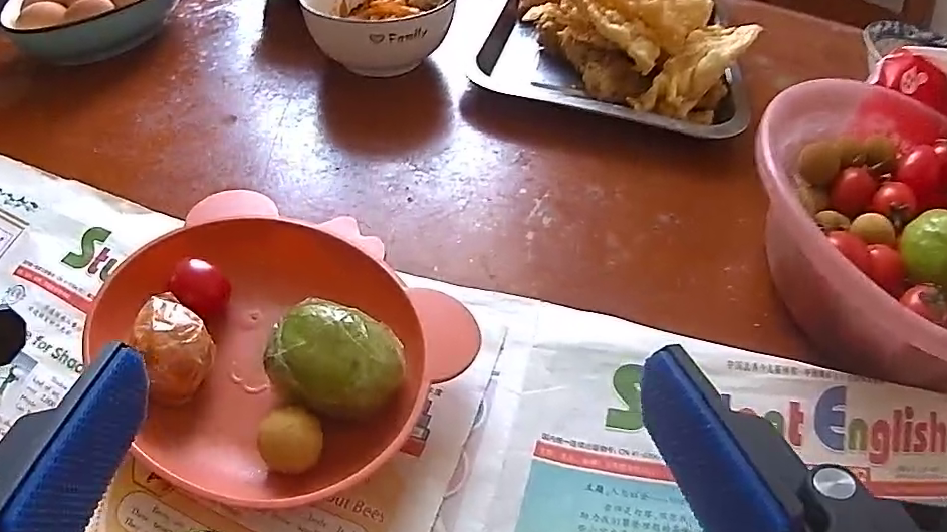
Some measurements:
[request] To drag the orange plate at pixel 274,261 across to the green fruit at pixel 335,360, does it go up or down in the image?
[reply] down
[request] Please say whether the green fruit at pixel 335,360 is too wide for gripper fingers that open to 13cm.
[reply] nope
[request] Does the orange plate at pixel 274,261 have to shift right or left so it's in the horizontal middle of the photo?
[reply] right
